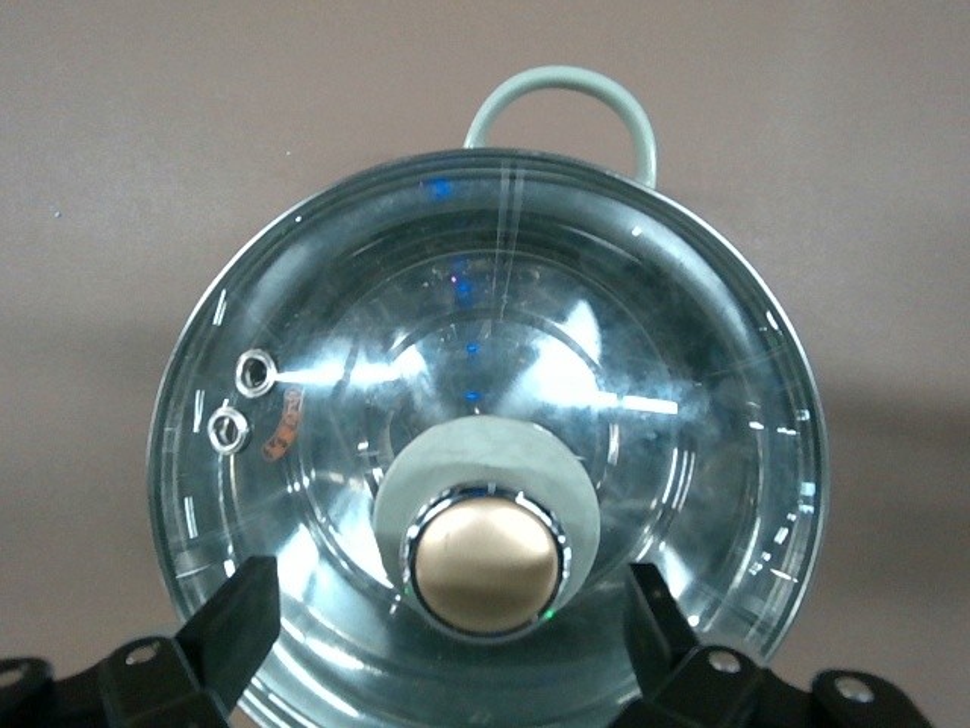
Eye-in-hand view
(1) Any idea how wide the copper knob is?
Solution: About 0.04 meters.
(2) From the camera, how far is the copper knob?
Solution: About 0.15 meters.
